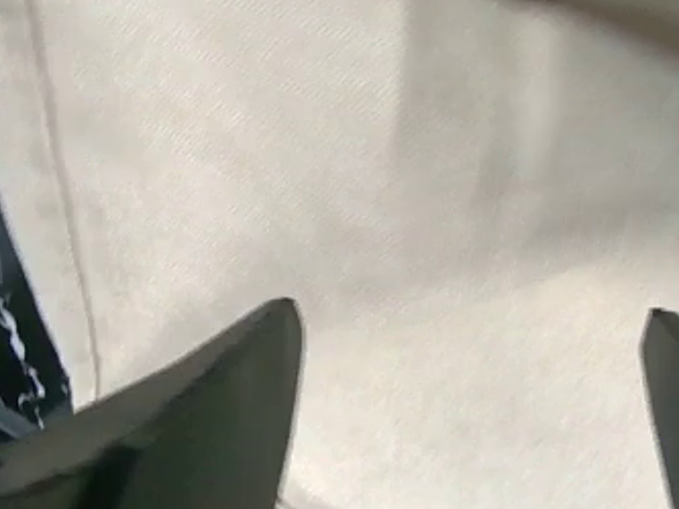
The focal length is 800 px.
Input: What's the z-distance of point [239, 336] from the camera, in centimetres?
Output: 13.1 cm
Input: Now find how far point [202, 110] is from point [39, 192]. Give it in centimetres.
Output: 10.1 cm
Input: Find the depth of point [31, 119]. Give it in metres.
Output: 0.273 m
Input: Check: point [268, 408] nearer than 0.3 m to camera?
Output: yes
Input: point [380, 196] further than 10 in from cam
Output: no
